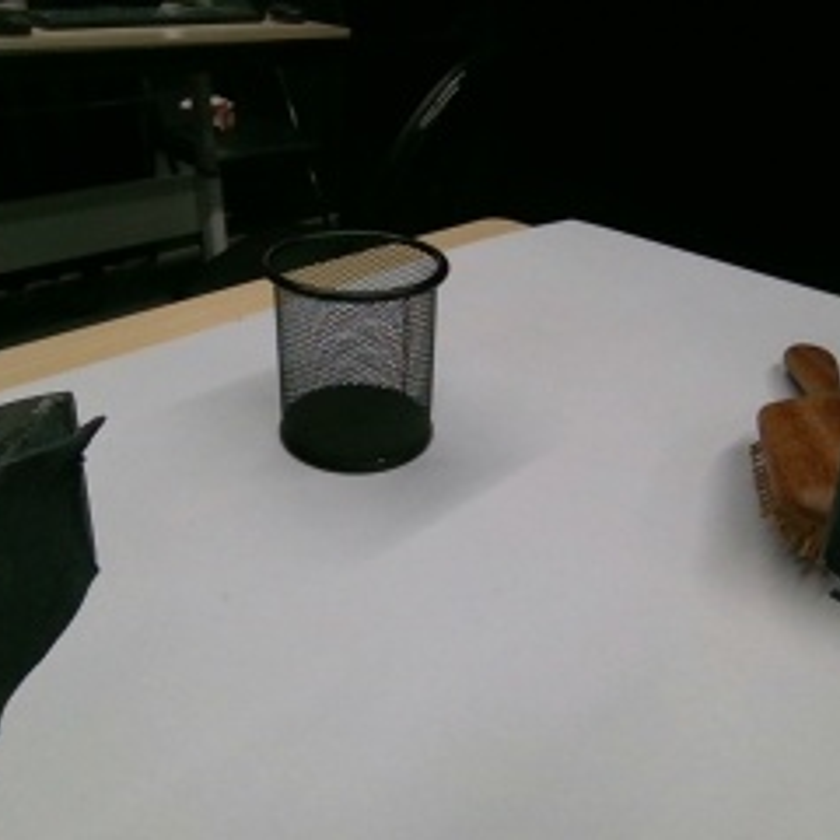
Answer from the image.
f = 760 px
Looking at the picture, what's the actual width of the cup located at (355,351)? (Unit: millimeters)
My estimate is 75 mm.
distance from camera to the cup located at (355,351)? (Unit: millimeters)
Around 351 mm.
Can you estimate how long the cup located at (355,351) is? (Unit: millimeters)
I'd guess 127 mm.
